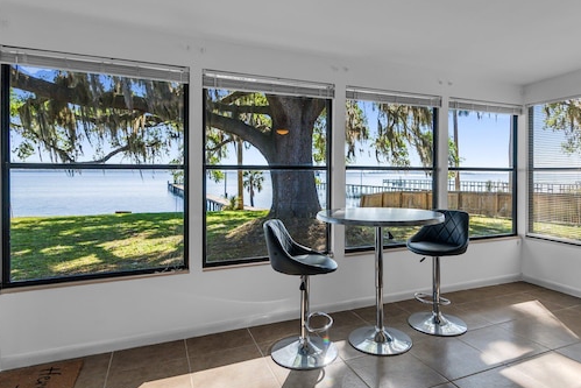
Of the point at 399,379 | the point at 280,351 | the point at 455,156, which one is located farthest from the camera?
the point at 455,156

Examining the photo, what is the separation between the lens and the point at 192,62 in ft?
10.2

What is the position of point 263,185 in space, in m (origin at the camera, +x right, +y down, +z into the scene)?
(-0.24, -0.08, 3.50)

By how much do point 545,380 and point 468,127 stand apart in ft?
9.10

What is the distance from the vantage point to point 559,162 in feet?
13.2

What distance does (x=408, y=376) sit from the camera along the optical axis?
7.95 ft

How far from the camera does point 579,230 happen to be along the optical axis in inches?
154

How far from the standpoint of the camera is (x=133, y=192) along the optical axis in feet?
10.2

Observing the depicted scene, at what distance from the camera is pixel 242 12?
259 centimetres

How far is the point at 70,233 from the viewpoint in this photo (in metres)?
3.01

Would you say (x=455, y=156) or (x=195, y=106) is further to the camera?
(x=455, y=156)

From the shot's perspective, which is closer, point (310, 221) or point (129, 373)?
point (129, 373)

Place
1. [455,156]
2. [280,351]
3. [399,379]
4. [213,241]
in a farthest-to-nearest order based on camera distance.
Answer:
1. [455,156]
2. [213,241]
3. [280,351]
4. [399,379]

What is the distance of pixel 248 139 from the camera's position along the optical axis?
3.43 m

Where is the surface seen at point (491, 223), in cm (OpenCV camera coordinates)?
(248, 36, 440)

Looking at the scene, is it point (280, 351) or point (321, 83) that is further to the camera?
point (321, 83)

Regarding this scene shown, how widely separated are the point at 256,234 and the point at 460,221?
187 cm

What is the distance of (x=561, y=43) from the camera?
2995 mm

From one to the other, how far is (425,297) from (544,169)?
7.05 ft

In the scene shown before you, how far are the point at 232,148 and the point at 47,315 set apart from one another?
6.05 feet

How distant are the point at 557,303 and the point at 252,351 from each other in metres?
3.10

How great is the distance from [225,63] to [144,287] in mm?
1945

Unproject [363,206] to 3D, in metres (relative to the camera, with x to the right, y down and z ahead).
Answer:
(0.75, 0.13, 3.75)
